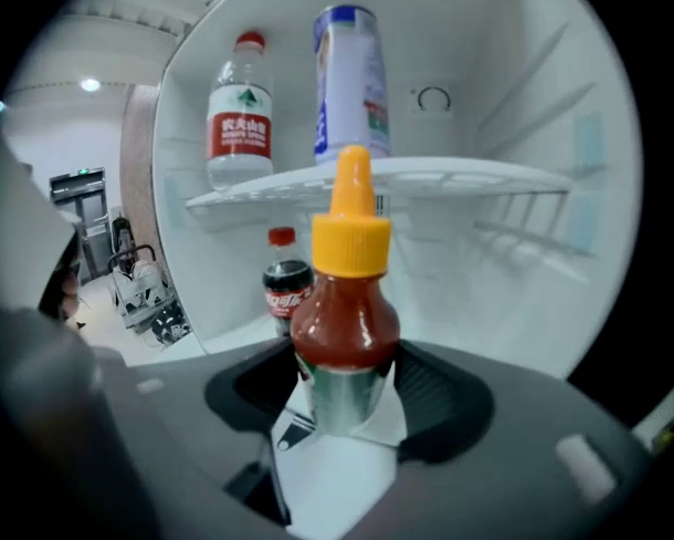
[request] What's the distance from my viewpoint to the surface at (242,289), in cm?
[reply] 30.0 centimeters.
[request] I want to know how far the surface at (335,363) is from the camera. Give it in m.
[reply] 0.067 meters.
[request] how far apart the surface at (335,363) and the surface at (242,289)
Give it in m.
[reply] 0.296 meters.
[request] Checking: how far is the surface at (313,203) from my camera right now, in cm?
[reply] 23.6 centimeters.
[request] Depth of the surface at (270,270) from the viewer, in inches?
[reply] 7.9 inches.
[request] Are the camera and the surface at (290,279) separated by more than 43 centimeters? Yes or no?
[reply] No.
